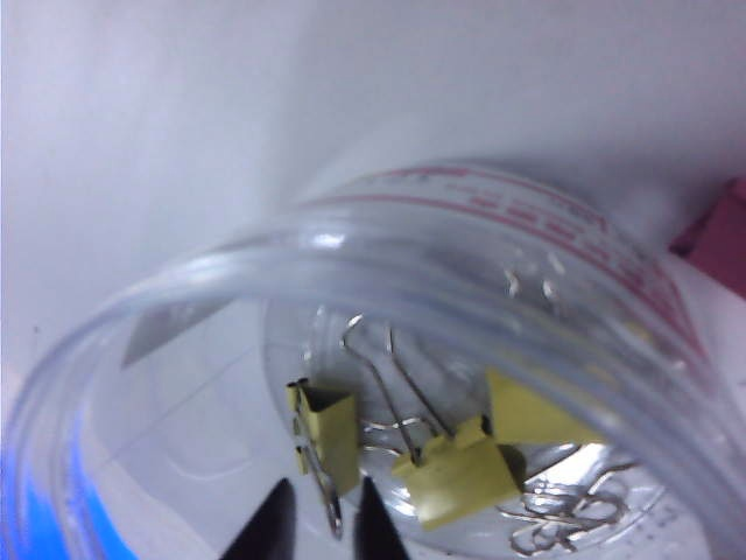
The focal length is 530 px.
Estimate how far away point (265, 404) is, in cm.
14.4
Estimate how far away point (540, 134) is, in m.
0.10
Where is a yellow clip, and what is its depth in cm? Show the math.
Position in the image: (462, 477)
Edge pixels: (410, 498), (501, 453)
Apparent size = sqrt((501 - 410)^2 + (498 - 453)^2) = 102 px
Actual size: about 2.4 cm
Depth = focal length * actual size / apparent size = 530 * 2.4 / 102 = 12.5 cm
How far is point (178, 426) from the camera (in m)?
0.16
